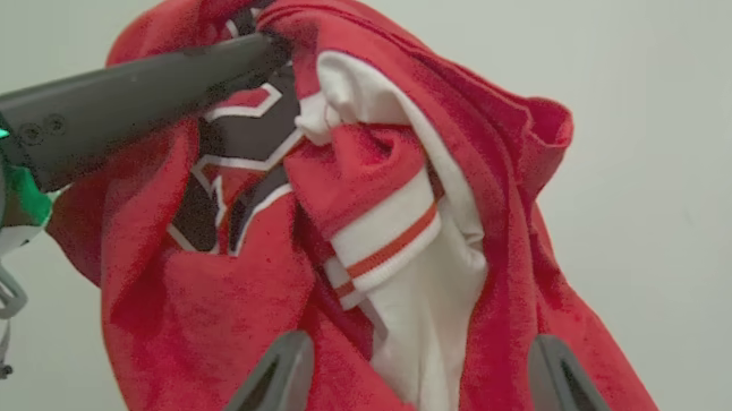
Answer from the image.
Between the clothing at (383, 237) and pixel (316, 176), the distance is 2.8 cm.
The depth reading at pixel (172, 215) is 17.2 cm.
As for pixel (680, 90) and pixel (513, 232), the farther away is pixel (680, 90).
